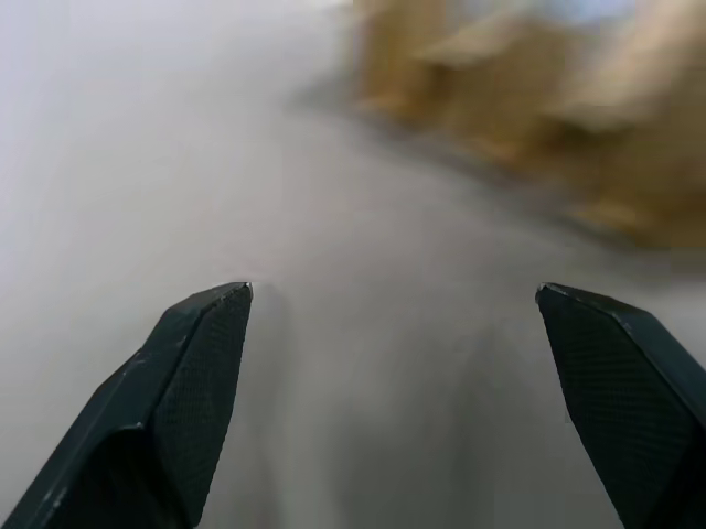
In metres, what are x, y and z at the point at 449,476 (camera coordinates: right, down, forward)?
(0.019, 0.041, 0.085)

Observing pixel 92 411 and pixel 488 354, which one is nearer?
pixel 92 411

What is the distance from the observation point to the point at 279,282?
0.364ft

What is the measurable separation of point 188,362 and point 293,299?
0.04 metres

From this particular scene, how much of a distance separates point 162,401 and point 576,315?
0.243ft

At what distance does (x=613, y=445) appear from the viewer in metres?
0.07

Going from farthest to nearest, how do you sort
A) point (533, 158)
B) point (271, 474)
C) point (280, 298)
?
1. point (533, 158)
2. point (280, 298)
3. point (271, 474)

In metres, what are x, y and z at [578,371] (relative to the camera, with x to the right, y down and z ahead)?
(0.043, 0.020, 0.083)

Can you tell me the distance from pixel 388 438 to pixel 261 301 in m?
0.04

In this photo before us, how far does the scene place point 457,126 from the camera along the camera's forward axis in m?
0.14

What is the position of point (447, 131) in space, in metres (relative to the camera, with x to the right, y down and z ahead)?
(0.032, -0.045, 0.146)

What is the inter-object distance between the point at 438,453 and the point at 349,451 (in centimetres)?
1.8

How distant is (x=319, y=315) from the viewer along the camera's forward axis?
0.11 m

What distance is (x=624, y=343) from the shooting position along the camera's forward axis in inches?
2.71

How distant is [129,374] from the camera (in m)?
0.06

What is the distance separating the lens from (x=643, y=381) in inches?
2.54

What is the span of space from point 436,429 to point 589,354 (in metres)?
0.03

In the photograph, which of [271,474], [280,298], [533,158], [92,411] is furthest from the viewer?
[533,158]

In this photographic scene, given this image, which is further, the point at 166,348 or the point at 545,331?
the point at 545,331

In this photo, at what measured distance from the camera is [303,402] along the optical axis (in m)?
0.09

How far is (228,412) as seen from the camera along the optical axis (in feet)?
0.27

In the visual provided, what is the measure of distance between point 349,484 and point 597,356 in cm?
5.3

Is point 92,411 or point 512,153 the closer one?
point 92,411
